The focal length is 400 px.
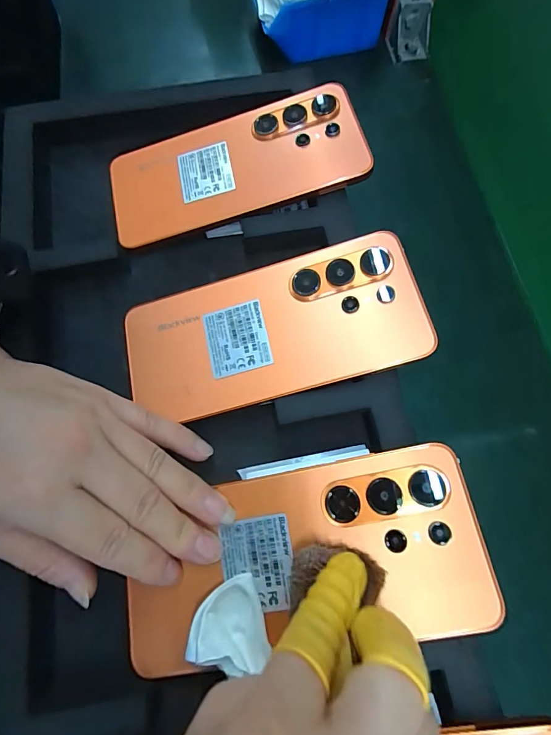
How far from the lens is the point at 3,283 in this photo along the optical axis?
7.66 inches

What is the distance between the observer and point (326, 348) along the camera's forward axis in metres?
0.219

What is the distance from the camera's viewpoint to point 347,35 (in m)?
0.369

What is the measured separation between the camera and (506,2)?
780 millimetres

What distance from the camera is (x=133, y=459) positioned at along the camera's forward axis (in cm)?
19.1

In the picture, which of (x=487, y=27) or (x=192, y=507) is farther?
(x=487, y=27)

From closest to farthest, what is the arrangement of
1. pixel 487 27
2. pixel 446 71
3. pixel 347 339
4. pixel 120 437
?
pixel 120 437 < pixel 347 339 < pixel 487 27 < pixel 446 71

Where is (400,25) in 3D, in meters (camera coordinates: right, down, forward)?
(0.130, -0.357, 0.387)

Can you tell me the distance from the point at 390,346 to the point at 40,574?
7.67 inches

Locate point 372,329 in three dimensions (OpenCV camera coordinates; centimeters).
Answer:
(5.3, -2.2, 21.6)

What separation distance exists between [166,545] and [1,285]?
0.484 feet

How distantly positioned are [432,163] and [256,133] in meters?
0.192

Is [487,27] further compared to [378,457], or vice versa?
[487,27]

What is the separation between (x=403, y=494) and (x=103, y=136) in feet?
1.001

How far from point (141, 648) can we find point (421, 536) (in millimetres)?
143

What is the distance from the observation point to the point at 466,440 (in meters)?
0.304

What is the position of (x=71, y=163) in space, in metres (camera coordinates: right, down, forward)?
(-0.146, -0.147, 0.276)

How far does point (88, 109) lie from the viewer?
271 millimetres

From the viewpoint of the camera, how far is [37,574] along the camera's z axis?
0.619ft

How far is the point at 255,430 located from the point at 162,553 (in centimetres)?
7.7

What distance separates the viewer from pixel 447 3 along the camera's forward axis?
79.2 cm

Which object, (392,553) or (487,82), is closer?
(392,553)

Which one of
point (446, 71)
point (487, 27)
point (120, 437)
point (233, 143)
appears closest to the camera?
point (120, 437)
